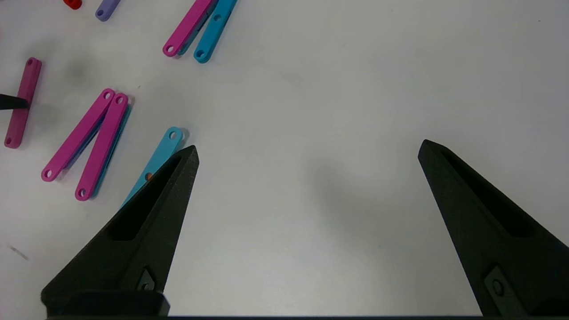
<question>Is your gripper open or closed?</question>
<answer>Open</answer>
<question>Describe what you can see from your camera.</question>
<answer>A pale, smooth surface fills most of the view, with two dark gripper fingers reaching in from the lower corners. On the left lie several thin strips with rounded ends and small holes, mostly pink and blue. A dark pointed object also pokes in from the left edge.</answer>
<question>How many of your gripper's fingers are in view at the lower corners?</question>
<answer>Two gripper fingers are in view.</answer>
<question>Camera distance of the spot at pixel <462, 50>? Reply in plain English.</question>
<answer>The estimated depth of the spot at pixel <462, 50> from the camera is 0.281 m.</answer>
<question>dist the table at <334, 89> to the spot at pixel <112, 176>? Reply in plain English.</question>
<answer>From the table at <334, 89> to the spot at pixel <112, 176> it is 0.263 m.</answer>
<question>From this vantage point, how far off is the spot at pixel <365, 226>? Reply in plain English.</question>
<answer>The range from the camera to the spot at pixel <365, 226> is 0.256 m.</answer>
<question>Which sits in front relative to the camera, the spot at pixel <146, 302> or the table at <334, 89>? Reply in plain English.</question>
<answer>The nearer to the camera, of the spot at pixel <146, 302> and the table at <334, 89>, is the spot at pixel <146, 302>.</answer>
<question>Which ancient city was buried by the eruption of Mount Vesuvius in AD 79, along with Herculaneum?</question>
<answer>Pompeii</answer>
